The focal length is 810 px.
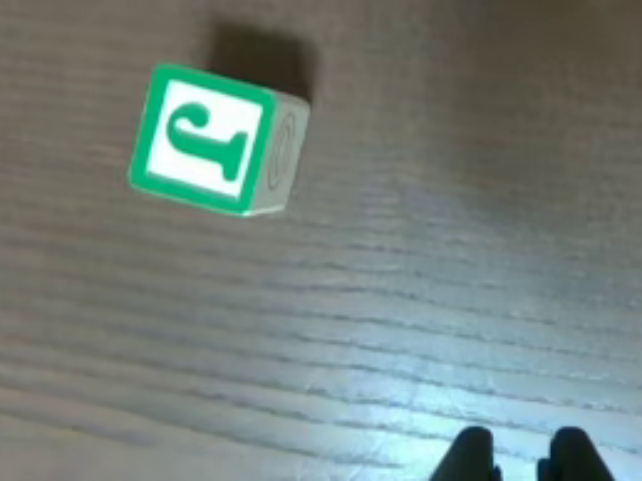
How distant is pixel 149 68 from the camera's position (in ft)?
0.761

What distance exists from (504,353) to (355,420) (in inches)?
1.76

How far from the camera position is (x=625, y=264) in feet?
0.669

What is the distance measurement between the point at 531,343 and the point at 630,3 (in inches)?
3.72

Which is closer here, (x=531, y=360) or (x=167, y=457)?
(x=531, y=360)

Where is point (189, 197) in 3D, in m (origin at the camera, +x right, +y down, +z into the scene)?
(-0.029, -0.010, 0.200)

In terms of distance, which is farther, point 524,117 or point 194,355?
point 194,355

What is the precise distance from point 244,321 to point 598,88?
115mm

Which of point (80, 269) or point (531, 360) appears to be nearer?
point (531, 360)

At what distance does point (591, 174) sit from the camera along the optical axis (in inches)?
8.03

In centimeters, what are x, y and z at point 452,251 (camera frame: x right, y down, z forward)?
(3.5, 0.3, 21.6)

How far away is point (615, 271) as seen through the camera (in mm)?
205

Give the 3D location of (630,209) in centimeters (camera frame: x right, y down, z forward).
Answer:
(8.1, -0.8, 20.2)

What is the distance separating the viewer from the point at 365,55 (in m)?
0.216

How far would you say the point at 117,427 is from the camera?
245mm

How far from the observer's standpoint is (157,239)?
236mm

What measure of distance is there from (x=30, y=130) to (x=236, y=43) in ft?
0.203

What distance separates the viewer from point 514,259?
0.212m

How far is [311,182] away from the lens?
0.734ft

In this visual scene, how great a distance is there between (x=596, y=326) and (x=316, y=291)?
0.251ft

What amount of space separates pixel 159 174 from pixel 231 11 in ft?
0.175
